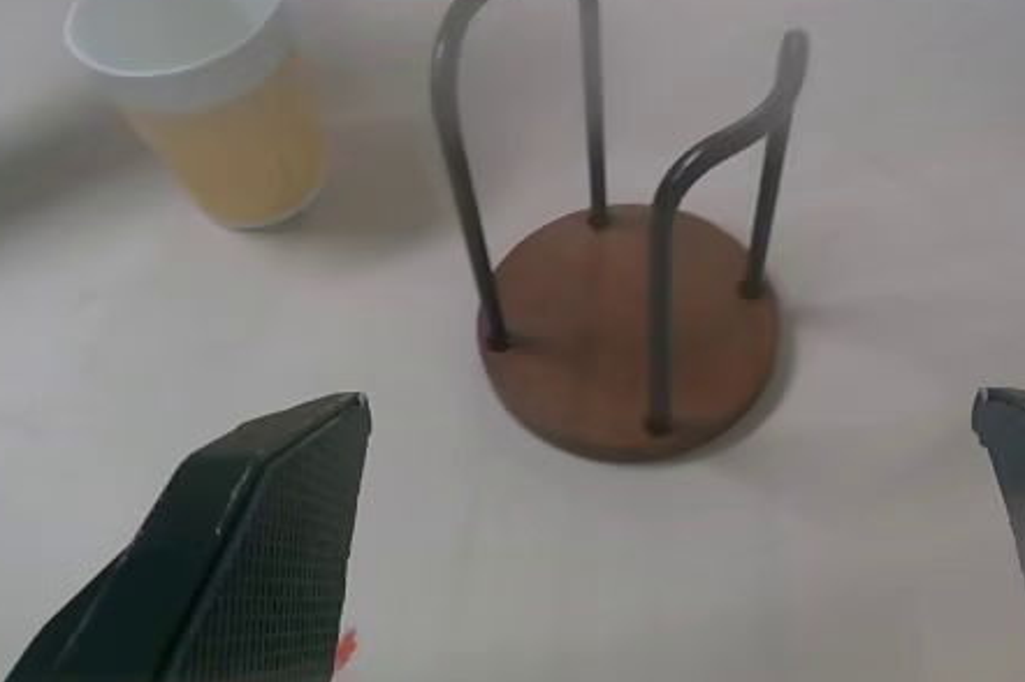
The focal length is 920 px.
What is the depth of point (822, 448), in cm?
29.0
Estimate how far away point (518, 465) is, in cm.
29.4
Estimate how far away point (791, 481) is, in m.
0.285
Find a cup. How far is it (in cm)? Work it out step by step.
Position in the image: (256, 128)
Endpoints: (144, 139), (286, 26)
Size in the image = √((286 − 144)² + (139 − 26)²) = 181 px
Real size ≈ 6.4 cm
Distance = focal length × real size / size in the image = 920 × 6.4 / 181 = 32.5 cm
